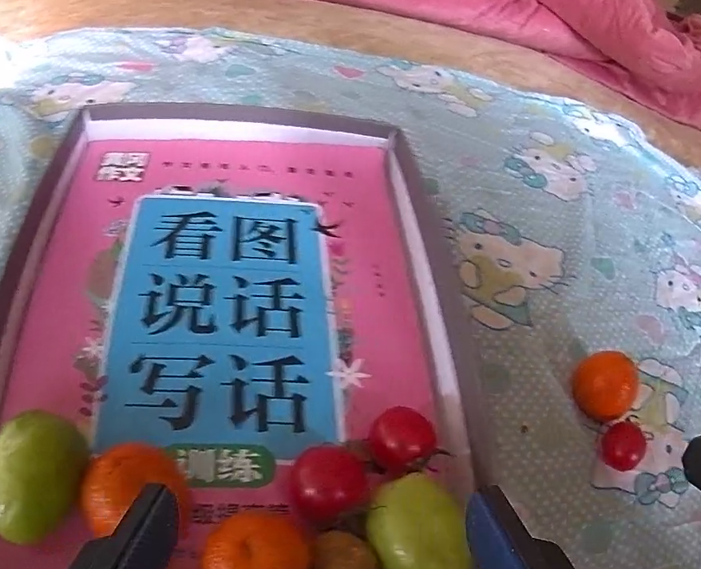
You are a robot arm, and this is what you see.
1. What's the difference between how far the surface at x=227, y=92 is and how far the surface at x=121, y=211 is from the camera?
11.8 cm
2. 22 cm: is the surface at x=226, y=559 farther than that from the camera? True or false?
false
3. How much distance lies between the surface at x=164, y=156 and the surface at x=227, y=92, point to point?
11.4 cm
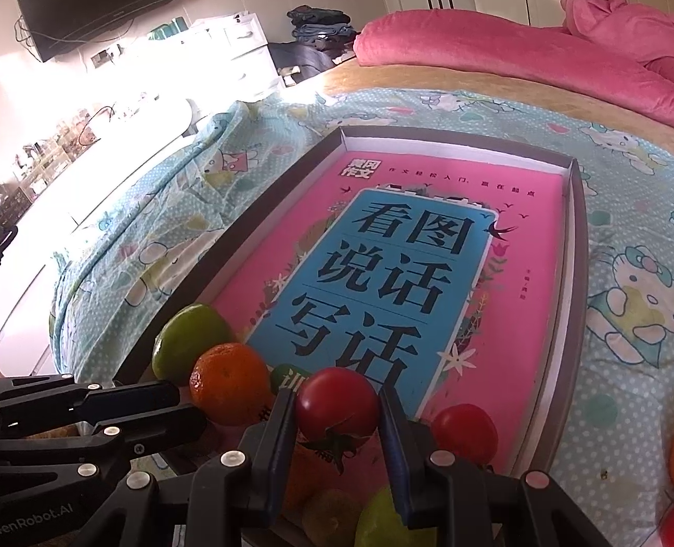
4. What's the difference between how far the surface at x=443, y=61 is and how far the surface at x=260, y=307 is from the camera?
34.1 cm
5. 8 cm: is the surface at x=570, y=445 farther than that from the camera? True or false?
true
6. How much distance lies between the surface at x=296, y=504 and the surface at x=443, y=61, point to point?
74.7 cm
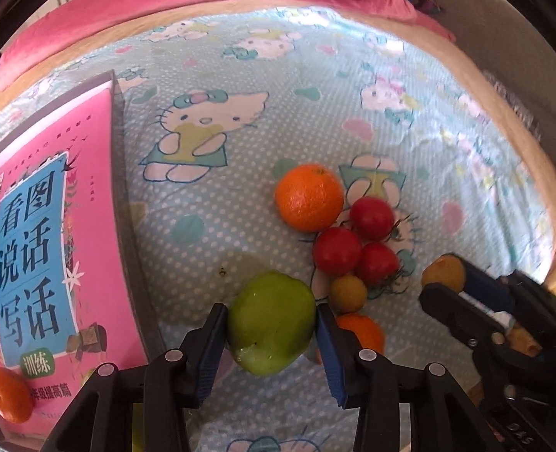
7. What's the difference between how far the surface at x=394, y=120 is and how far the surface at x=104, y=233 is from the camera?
9.5 cm
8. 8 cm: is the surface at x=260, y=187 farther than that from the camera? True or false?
true
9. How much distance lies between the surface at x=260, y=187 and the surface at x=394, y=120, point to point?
17.5 cm
